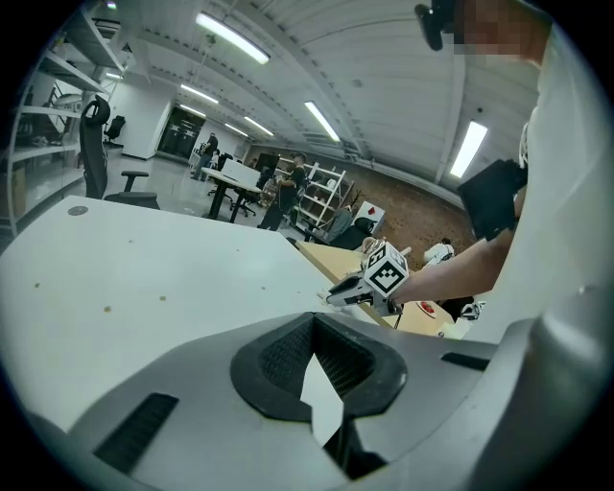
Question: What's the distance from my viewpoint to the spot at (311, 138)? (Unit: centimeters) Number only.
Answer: 379.6

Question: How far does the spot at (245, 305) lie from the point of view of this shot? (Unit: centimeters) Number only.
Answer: 23.2

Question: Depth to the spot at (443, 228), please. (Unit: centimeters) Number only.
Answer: 255.5

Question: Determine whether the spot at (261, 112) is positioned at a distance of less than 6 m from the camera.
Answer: Yes.

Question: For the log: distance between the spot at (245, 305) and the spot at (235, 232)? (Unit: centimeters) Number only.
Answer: 30.6

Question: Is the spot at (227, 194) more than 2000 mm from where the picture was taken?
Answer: Yes.

